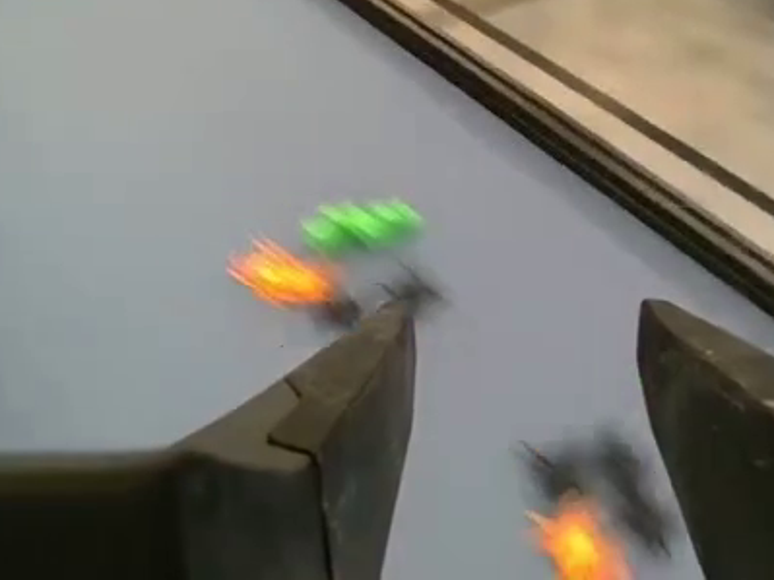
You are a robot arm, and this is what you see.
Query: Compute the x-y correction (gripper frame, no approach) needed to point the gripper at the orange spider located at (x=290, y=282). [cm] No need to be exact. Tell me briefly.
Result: Move 10 centimetres to the left and 7 centimetres down.
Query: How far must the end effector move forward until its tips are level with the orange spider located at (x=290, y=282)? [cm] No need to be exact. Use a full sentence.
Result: Only counting the approach direction, the orange spider located at (x=290, y=282) is forward of the fingertip plane by 18 centimetres.
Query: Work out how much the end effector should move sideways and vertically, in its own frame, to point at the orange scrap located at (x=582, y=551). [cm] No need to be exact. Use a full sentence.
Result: Move the gripper 3 centimetres to the right and 14 centimetres down.
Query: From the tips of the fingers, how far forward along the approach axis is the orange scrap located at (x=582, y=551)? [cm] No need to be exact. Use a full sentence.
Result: Measured along the approach axis, the fingertips are short of the orange scrap located at (x=582, y=551) by 8 centimetres.
